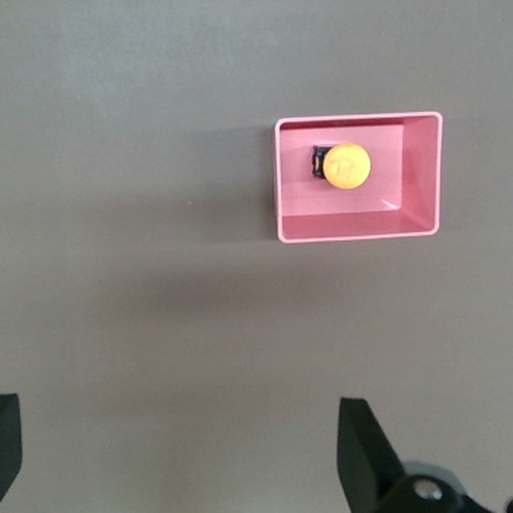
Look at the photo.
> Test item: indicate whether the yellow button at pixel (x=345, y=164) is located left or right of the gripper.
Right for the yellow button at pixel (x=345, y=164).
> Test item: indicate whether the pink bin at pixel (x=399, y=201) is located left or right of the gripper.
Right for the pink bin at pixel (x=399, y=201).
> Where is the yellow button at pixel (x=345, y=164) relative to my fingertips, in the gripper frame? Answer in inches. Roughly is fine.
It's 5 in to the right, 3 in up and 12 in forward.
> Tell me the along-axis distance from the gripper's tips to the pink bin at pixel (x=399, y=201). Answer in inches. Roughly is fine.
Close to 15 in.
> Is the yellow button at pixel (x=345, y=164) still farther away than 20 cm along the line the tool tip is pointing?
Yes
